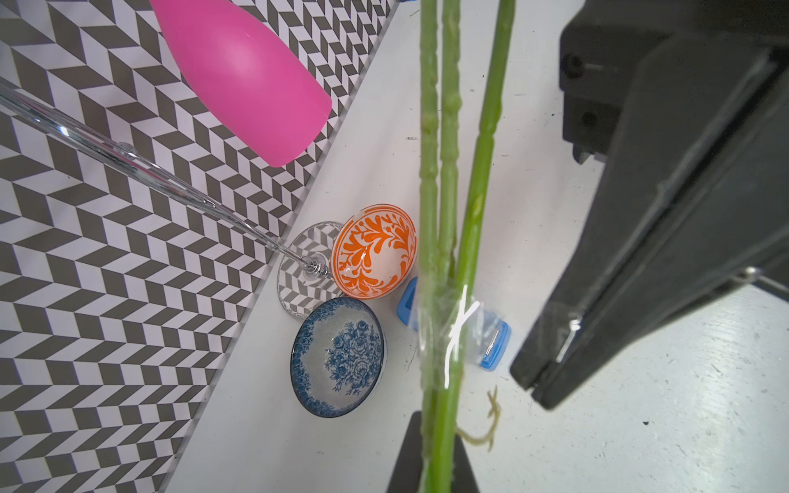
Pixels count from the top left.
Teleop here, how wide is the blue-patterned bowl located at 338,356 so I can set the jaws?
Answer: 0.110m
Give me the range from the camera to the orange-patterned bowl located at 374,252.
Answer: The depth is 0.364m.
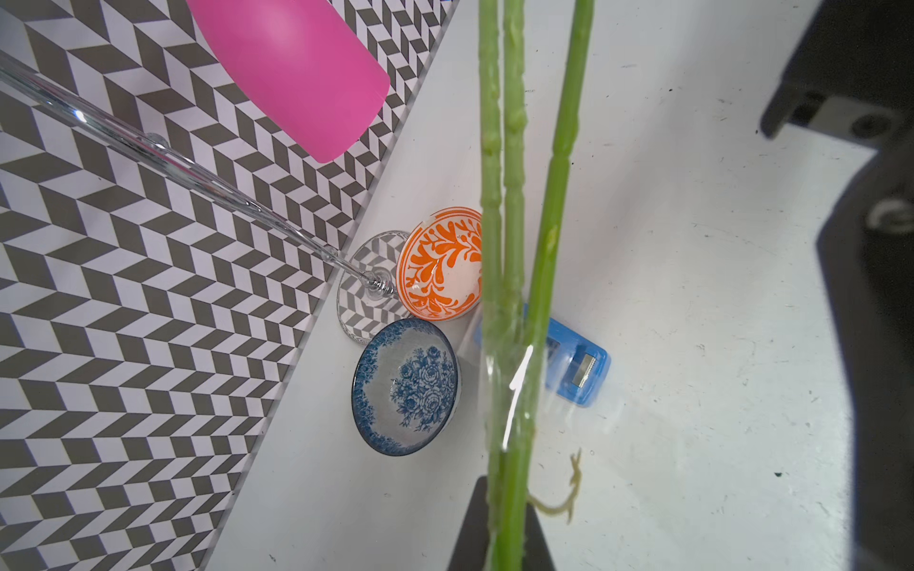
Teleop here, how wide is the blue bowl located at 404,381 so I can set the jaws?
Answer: 0.111m
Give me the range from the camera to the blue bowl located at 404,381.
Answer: The depth is 0.341m.
